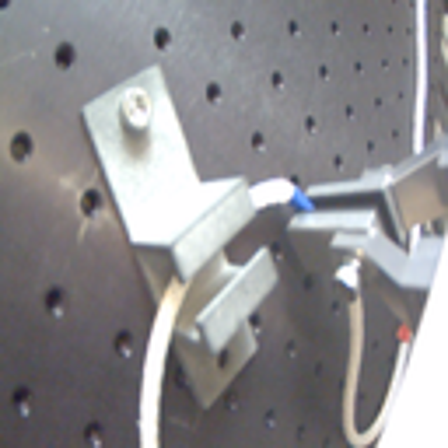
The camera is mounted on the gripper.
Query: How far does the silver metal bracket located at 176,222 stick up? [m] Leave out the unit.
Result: 0.028
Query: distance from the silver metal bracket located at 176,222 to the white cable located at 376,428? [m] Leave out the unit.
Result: 0.170
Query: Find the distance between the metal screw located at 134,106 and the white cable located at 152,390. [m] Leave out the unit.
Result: 0.064
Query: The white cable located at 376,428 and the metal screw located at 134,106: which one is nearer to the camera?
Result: metal screw
